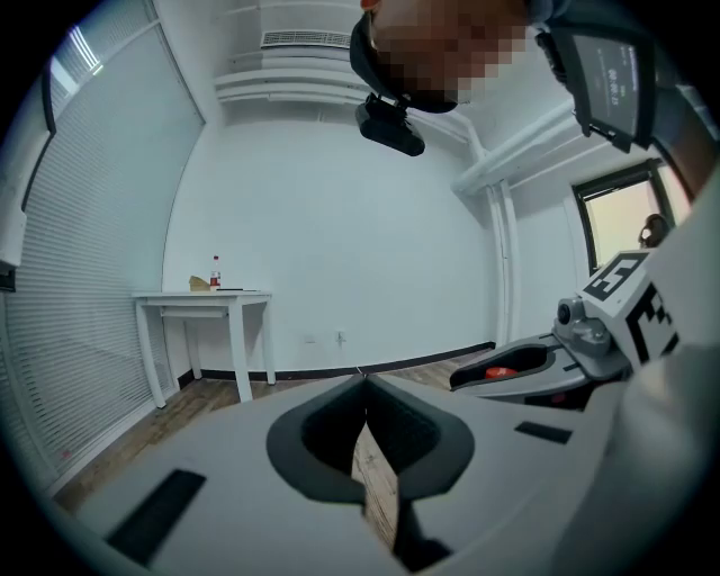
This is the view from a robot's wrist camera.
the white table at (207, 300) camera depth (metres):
0.7
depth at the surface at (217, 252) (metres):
1.1
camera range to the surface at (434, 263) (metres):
1.7
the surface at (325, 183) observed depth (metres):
1.4
